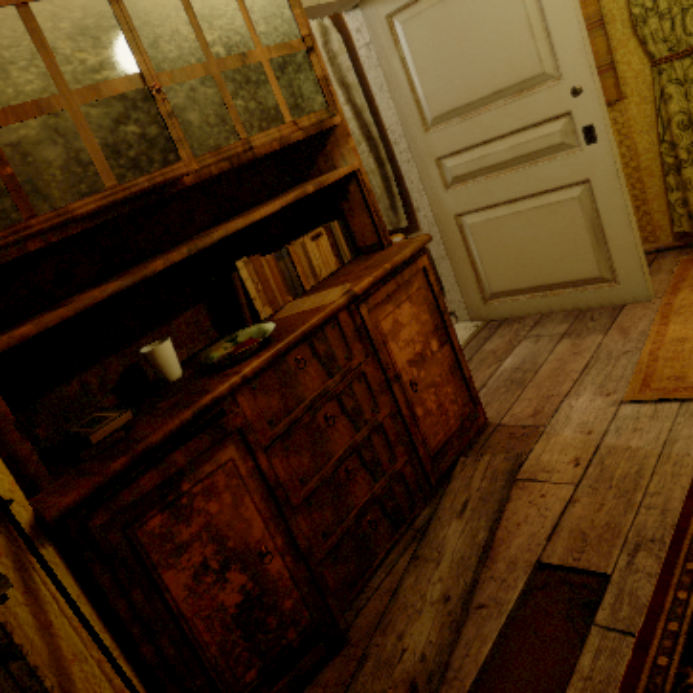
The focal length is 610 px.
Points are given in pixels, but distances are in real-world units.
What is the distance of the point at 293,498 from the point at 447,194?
2.46 m

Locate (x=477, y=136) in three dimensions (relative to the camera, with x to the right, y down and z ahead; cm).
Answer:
(73, -119, 355)

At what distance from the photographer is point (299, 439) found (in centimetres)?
205

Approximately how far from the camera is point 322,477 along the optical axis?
2.10 meters

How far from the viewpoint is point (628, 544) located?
199 cm

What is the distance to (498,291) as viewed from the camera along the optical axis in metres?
3.96

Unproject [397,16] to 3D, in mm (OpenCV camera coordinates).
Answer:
(276, -1868, 3485)

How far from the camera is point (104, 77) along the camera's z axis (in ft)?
5.65

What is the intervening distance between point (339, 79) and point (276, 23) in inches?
97.3

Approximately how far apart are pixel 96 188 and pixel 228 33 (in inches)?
33.7

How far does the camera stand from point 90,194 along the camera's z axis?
1682 mm

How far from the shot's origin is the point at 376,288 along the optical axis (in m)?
2.43

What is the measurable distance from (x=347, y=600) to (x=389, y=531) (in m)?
0.33

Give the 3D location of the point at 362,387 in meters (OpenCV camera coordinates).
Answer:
(0.05, 0.16, 2.31)

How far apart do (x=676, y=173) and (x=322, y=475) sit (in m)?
3.00

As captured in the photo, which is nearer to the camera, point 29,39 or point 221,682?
point 29,39

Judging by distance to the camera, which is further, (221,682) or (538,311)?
(538,311)

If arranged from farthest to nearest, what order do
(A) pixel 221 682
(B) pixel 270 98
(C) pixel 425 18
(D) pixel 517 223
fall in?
1. (D) pixel 517 223
2. (C) pixel 425 18
3. (B) pixel 270 98
4. (A) pixel 221 682

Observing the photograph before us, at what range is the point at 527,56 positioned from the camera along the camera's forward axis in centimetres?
320

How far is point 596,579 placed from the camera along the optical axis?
194 cm

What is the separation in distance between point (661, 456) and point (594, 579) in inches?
24.3

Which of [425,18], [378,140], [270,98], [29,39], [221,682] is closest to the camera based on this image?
[29,39]

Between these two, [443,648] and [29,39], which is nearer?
[29,39]
